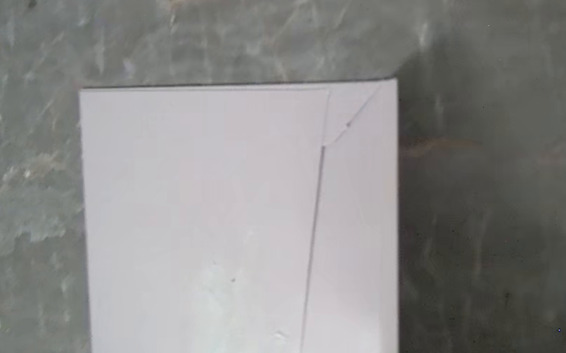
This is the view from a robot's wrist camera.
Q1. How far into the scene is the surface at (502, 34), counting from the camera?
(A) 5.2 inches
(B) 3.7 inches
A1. (B)

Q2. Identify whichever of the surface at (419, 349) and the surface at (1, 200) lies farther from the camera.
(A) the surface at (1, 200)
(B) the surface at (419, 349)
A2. (A)

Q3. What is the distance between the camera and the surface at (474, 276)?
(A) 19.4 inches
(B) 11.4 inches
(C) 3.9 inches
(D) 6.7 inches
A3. (C)

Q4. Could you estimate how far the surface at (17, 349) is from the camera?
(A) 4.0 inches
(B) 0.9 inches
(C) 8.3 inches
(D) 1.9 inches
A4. (C)

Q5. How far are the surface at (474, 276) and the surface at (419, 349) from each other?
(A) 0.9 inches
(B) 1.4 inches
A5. (A)

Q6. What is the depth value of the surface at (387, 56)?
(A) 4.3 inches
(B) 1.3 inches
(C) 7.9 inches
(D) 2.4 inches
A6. (A)

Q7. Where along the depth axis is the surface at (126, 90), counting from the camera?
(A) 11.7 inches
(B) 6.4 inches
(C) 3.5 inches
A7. (B)

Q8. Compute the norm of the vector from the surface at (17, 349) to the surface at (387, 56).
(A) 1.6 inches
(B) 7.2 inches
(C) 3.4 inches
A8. (B)

